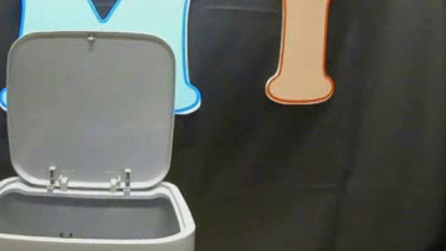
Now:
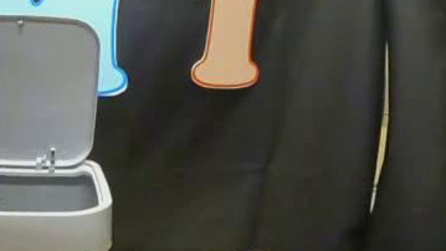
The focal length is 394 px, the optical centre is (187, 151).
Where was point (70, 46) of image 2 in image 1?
[143, 63]
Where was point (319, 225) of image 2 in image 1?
[397, 243]
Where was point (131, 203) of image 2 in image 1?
[208, 225]
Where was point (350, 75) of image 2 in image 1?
[427, 86]
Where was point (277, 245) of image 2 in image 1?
out of view
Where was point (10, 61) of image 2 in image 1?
[81, 79]
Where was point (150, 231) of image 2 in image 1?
out of view
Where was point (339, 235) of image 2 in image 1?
out of view
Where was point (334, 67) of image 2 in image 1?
[411, 79]
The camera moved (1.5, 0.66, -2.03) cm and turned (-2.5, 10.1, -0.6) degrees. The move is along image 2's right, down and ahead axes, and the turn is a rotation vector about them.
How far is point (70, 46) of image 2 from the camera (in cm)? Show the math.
Same point in image 1: (143, 63)
Lens distortion: too large to triangulate
Depth ~ 43.2 cm
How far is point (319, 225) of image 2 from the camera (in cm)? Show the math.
Same point in image 1: (397, 243)
Lens distortion: too large to triangulate
Depth ~ 84.9 cm
